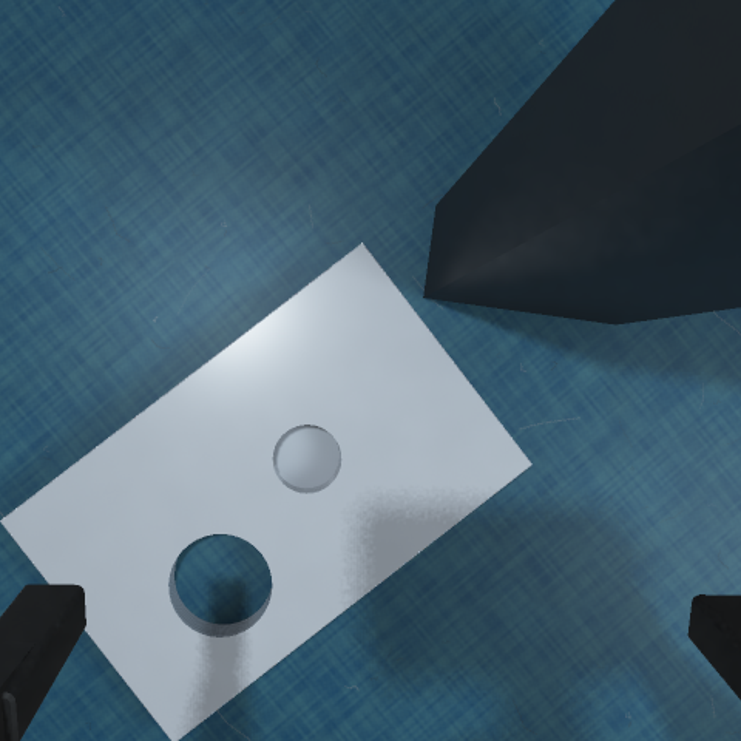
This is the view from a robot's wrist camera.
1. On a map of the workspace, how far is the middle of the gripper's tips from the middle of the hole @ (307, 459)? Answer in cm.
1.1 cm.
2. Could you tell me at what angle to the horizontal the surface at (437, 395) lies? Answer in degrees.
0°.
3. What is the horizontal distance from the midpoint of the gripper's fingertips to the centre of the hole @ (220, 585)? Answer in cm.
6.0 cm.
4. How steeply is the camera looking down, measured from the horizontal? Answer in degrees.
84°.
